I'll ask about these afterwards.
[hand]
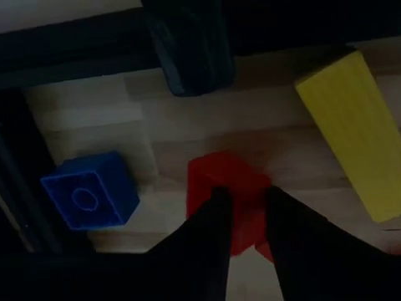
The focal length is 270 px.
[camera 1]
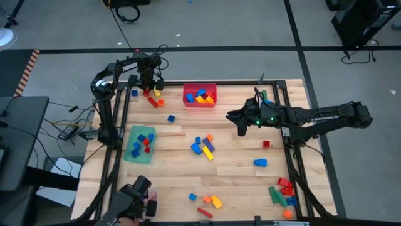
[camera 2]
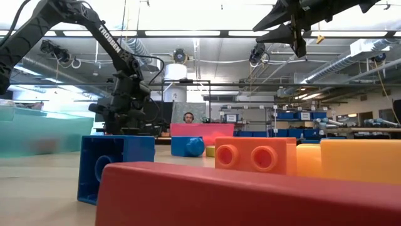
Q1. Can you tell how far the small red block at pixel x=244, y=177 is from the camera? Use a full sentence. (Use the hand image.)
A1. Looking through the camera, the small red block at pixel x=244, y=177 is about 4.7 in away.

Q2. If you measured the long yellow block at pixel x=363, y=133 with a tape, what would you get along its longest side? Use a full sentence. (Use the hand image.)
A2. The overall length of the long yellow block at pixel x=363, y=133 works out to 2.9 in.

